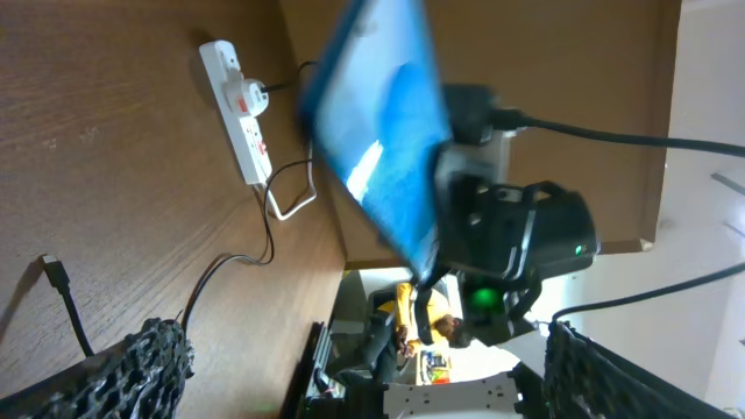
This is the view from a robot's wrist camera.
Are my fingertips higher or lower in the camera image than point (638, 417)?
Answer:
higher
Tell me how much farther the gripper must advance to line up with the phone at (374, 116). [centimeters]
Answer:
5.9 centimeters
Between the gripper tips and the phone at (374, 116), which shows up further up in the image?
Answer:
the phone at (374, 116)
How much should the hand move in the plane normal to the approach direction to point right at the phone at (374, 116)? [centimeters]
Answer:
right 0.1 centimeters; up 4.4 centimeters
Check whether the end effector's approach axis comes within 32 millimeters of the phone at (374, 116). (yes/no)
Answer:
no
